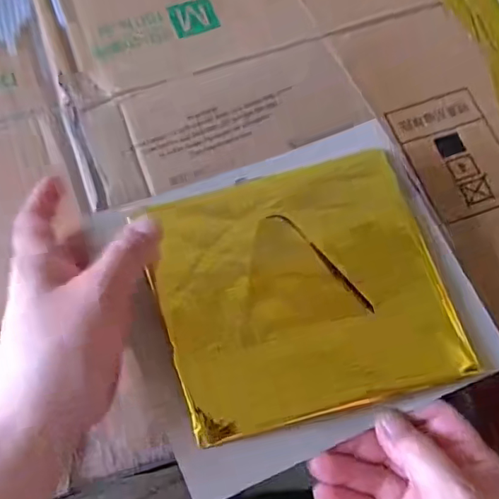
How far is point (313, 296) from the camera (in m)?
0.286
